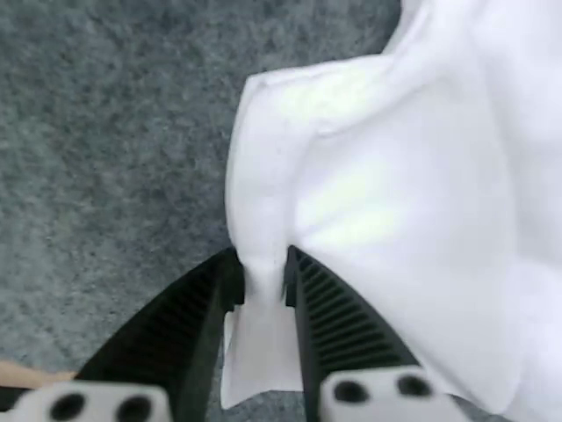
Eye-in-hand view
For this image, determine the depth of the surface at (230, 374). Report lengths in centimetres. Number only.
14.5
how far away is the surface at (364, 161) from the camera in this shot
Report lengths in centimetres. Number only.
11.3
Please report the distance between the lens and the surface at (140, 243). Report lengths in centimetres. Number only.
12.4
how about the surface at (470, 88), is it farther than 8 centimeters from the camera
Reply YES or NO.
YES
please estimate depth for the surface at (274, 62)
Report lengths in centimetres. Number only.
9.9
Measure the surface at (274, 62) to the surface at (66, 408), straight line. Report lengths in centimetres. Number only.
8.5
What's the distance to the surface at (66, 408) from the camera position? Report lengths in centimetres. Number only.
7.1
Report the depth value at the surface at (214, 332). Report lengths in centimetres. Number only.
10.7
